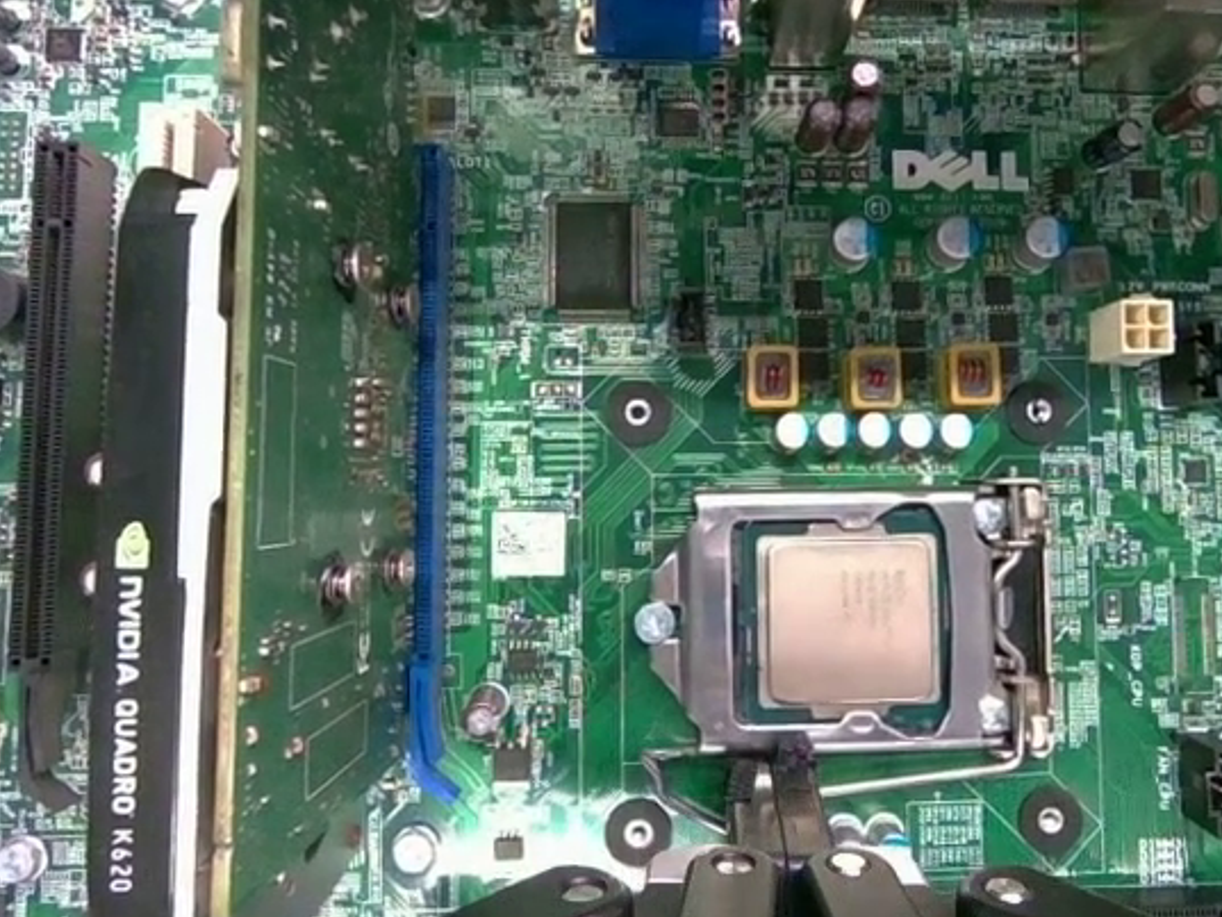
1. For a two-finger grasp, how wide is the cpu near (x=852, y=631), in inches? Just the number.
1.3
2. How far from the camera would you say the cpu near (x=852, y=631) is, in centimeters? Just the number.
16.1
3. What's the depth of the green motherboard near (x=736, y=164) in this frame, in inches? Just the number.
6.7
